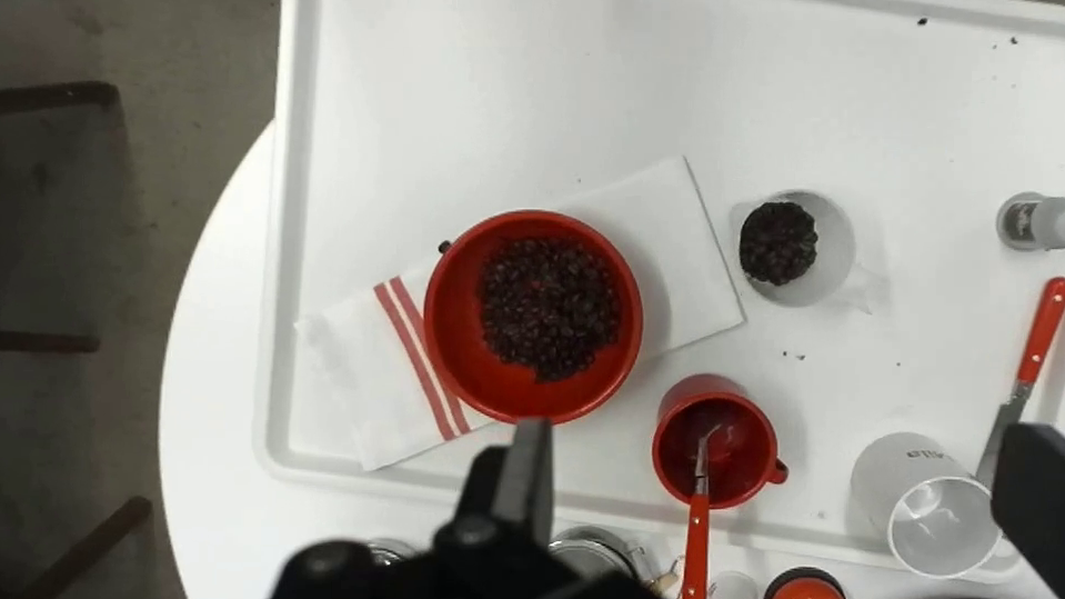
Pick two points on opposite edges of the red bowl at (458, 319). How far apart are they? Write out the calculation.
True size: about 16.3 cm
Opposite edges: (424, 314), (642, 318)
Size in the image = sqrt((642 - 424)^2 + (318 - 314)^2) = 218 px
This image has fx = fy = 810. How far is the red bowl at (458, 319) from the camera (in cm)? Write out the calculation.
Depth = focal length * true size / size in the image = 810 * 16.3 / 218 = 60.6 cm
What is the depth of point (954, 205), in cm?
63.1
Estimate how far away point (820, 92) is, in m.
0.618
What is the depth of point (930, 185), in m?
0.628
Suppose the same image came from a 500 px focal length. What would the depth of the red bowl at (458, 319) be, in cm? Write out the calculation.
Depth = focal length * true size / size in the image = 500 * 16.3 / 218 = 37.4 cm
